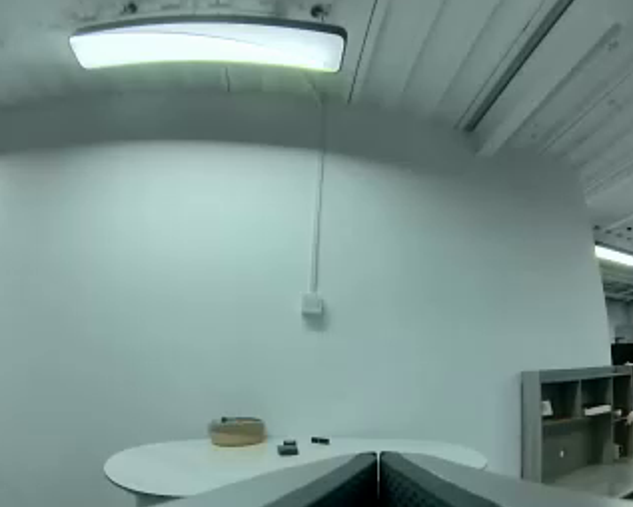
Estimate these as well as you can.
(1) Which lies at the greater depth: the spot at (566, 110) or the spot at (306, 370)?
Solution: the spot at (566, 110)
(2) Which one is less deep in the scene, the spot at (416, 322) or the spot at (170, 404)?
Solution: the spot at (170, 404)
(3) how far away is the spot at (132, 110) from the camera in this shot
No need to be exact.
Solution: 1.7 m
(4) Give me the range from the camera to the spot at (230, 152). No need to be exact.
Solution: 1.6 m
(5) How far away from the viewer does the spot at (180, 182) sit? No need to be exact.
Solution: 1.5 m
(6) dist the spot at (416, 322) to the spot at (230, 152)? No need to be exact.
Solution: 1.3 m
